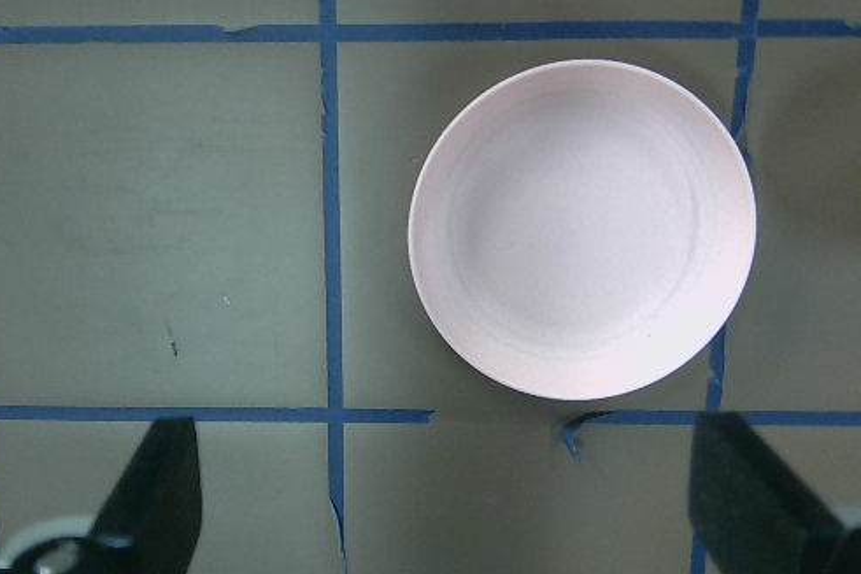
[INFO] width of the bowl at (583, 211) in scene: 194 mm
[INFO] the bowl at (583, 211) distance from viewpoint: 482 mm
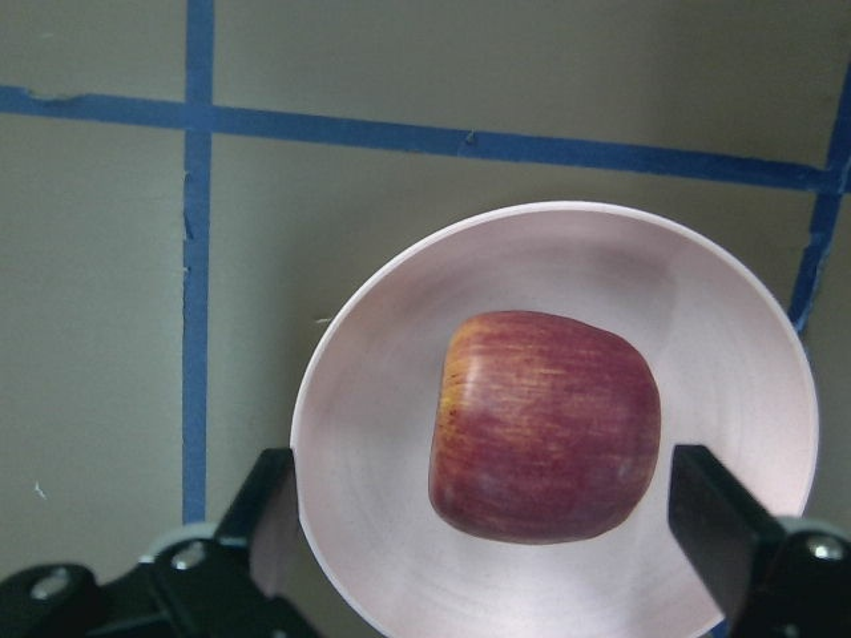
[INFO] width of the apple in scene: 65 mm
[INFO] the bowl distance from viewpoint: 230 mm
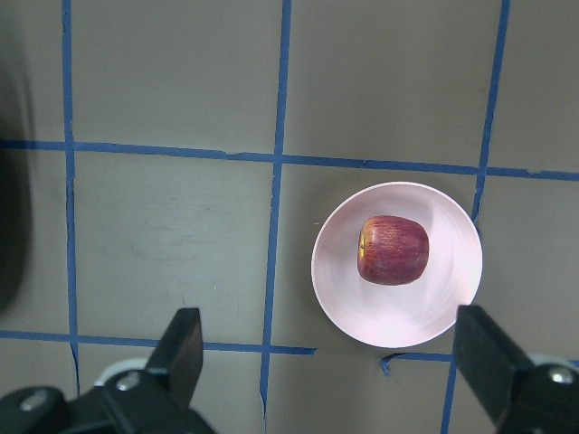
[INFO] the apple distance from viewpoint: 426 mm
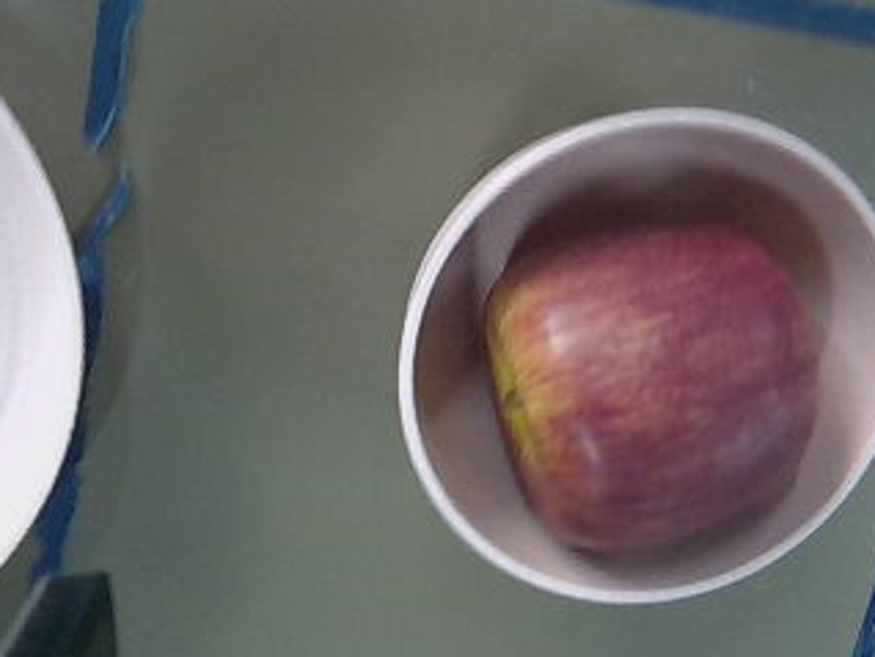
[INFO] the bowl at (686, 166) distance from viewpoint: 302 mm
